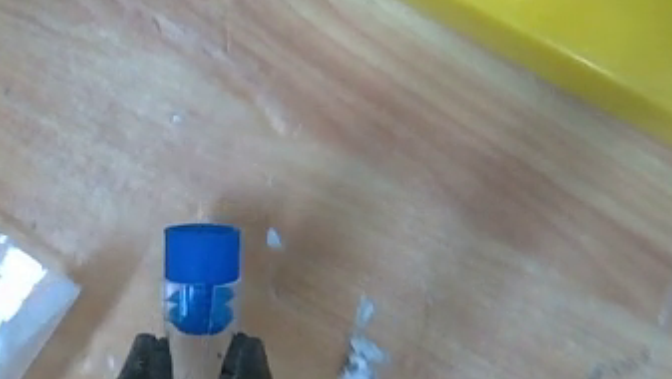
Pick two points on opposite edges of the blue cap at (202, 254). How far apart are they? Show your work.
Actual size ≈ 1.2 cm
Edge pixels: (166, 254), (240, 254)
Apparent size = 240 - 166 = 74 px
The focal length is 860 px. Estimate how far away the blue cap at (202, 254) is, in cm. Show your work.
Distance = focal length · actual size / apparent size = 860 · 1.2 / 74 = 13.9 cm
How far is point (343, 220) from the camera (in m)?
0.158
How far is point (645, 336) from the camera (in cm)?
15.7
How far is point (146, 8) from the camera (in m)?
0.154
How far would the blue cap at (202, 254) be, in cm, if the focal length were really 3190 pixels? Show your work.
Distance = focal length · actual size / apparent size = 3190 · 1.2 / 74 = 51.7 cm
